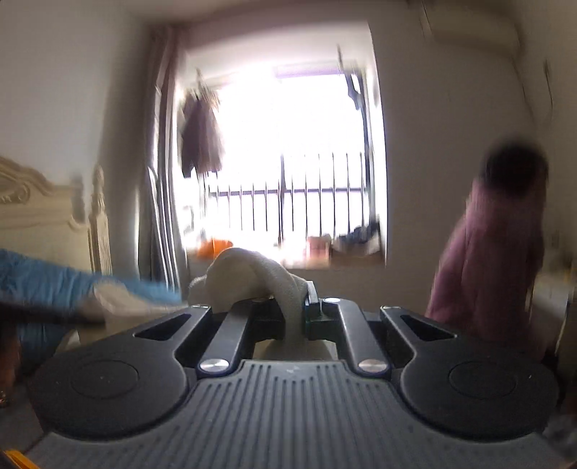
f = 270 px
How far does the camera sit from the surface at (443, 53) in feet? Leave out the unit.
4.5
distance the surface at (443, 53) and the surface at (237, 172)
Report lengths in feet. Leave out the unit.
6.7
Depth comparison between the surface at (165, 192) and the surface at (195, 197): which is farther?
surface at (195, 197)
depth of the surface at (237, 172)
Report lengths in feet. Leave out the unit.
8.3
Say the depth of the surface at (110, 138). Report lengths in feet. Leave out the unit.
5.0
